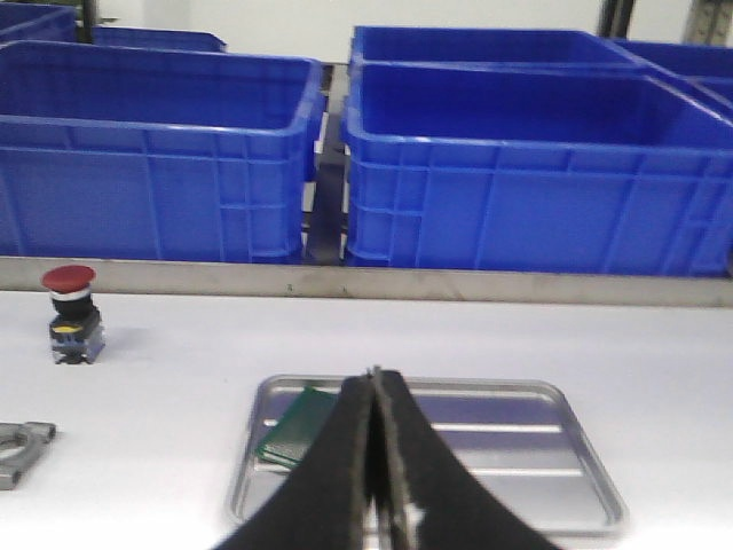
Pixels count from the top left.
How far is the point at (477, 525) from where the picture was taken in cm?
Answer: 6.5 centimetres
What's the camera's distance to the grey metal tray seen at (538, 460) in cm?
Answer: 38.5 centimetres
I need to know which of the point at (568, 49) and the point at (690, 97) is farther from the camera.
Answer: the point at (568, 49)
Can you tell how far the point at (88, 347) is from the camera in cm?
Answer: 46.7 centimetres
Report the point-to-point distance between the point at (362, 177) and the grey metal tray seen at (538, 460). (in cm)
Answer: 29.8 centimetres
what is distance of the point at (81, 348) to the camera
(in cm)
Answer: 46.5 centimetres
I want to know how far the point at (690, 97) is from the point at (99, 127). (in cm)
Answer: 66.6 centimetres
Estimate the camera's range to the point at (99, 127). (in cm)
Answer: 51.5 centimetres
